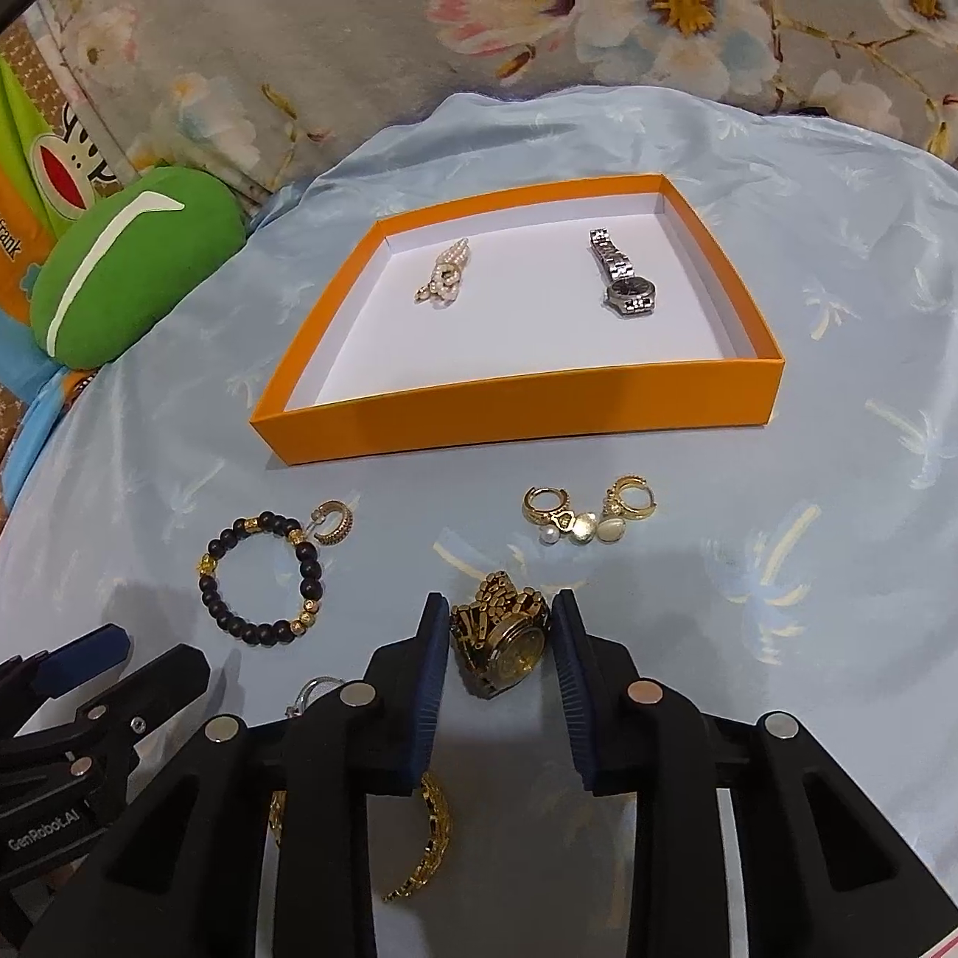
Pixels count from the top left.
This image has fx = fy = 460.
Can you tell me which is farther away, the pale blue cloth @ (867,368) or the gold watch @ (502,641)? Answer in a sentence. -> When the pale blue cloth @ (867,368) and the gold watch @ (502,641) are compared by camera distance, the farther is the pale blue cloth.
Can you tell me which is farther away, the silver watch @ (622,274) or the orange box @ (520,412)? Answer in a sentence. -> When the silver watch @ (622,274) and the orange box @ (520,412) are compared by camera distance, the farther is the silver watch.
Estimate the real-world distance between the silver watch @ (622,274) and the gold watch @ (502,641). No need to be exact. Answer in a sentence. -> The distance separating the silver watch @ (622,274) and the gold watch @ (502,641) is roughly 7 inches.
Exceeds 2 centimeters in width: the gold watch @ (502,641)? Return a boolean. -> true
